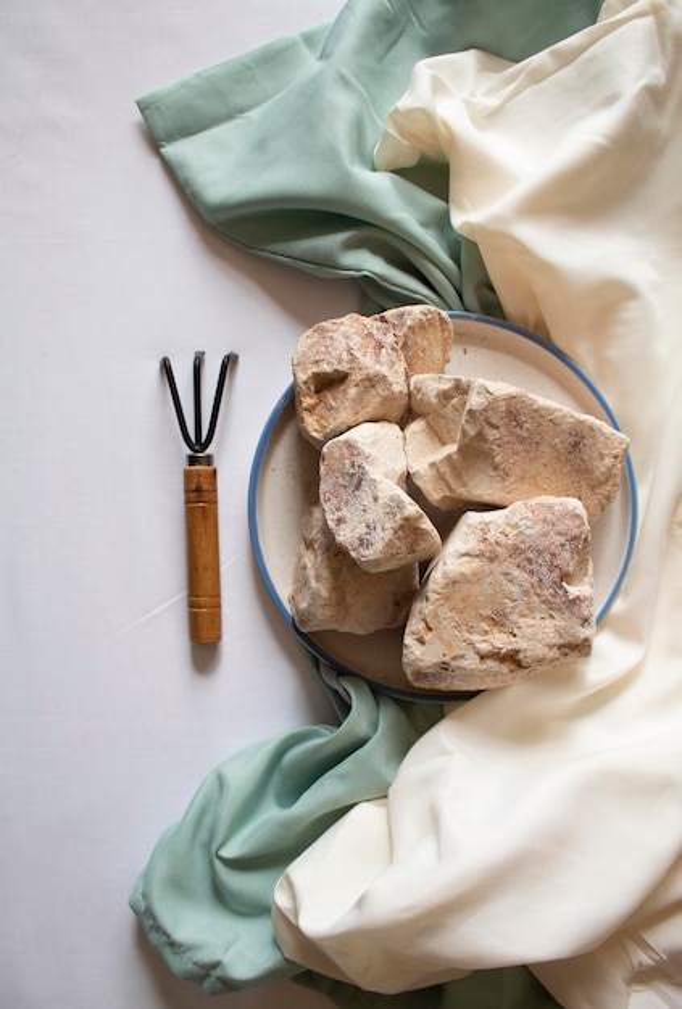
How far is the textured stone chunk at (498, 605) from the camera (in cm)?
78.0
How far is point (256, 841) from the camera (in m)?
0.888
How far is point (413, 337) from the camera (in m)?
0.839
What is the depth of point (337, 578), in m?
0.844
